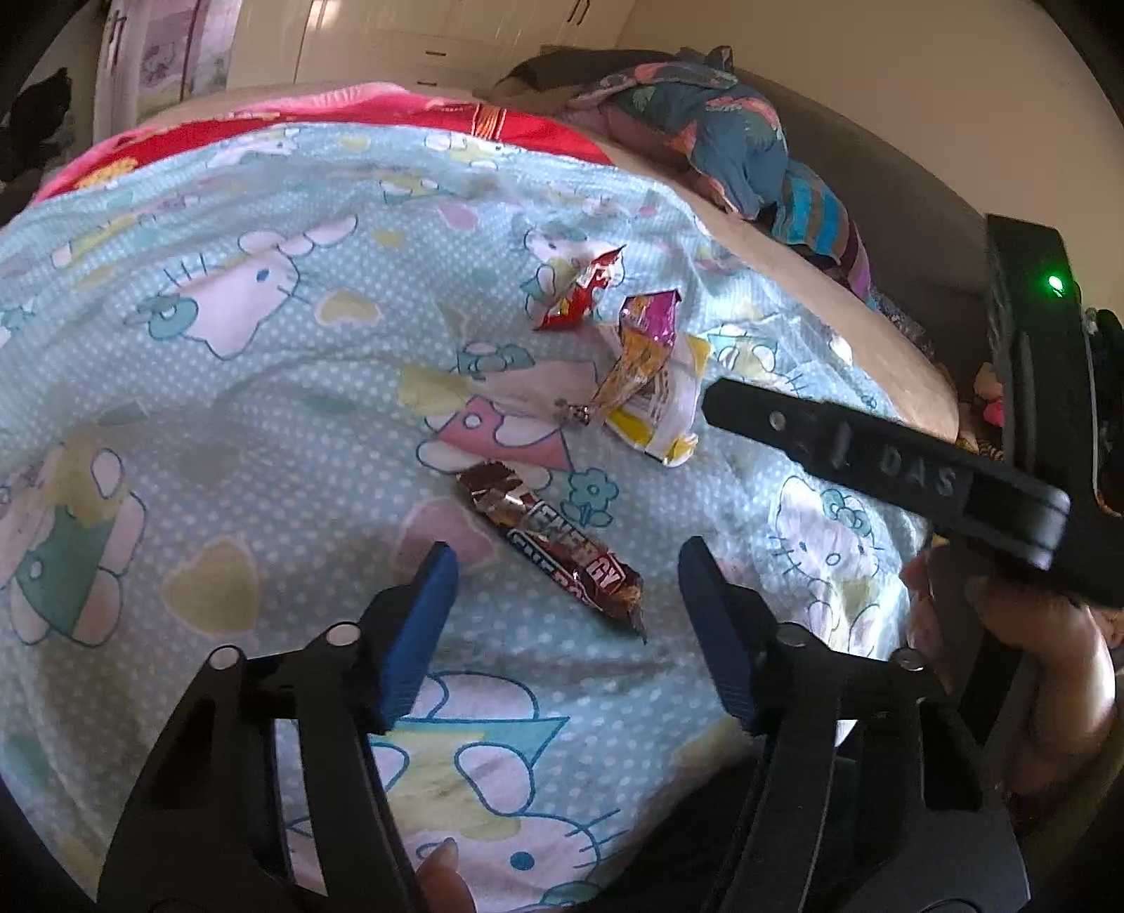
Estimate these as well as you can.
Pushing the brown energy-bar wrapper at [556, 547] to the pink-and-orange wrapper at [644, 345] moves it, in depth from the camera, farther
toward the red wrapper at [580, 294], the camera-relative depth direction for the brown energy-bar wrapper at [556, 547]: farther
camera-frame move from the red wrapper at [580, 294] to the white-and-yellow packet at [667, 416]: 0.035 m to the right, 0.084 m down and 0.077 m back
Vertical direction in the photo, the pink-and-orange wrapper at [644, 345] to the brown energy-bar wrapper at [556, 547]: down.
